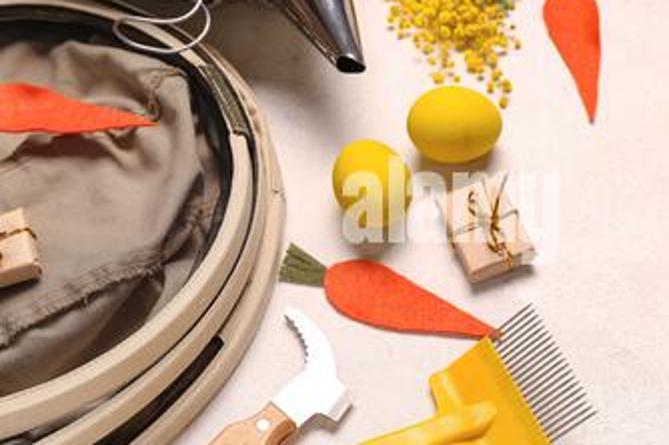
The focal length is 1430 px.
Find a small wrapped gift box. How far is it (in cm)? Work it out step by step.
Position in the image: (487, 229)
Opposite edges: (469, 187), (503, 273)
Size in pixels = sqrt((503 - 469)**2 + (273 - 187)**2) = 92 px
True size ~ 5.6 cm
Distance = focal length * true size / size in pixels = 1430 * 5.6 / 92 = 87.0 cm
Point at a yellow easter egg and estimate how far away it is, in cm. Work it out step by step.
Position in the image: (453, 125)
Opposite edges: (407, 123), (501, 125)
Size in pixels = sqrt((501 - 407)**2 + (125 - 123)**2) = 94 px
True size ~ 5.7 cm
Distance = focal length * true size / size in pixels = 1430 * 5.7 / 94 = 86.7 cm
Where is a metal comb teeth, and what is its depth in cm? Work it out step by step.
Position in the image: (543, 375)
Opposite edges: (511, 319), (571, 429)
Size in pixels = sqrt((571 - 511)**2 + (429 - 319)**2) = 125 px
True size ~ 7.3 cm
Distance = focal length * true size / size in pixels = 1430 * 7.3 / 125 = 83.5 cm
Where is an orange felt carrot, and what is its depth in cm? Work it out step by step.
Position in the image: (381, 297)
Opposite edges: (283, 263), (493, 335)
Size in pixels = sqrt((493 - 283)**2 + (335 - 263)**2) = 222 px
True size ~ 13.5 cm
Distance = focal length * true size / size in pixels = 1430 * 13.5 / 222 = 87.0 cm
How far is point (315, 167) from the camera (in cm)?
91.2
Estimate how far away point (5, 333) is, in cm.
78.8
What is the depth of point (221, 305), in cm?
81.8
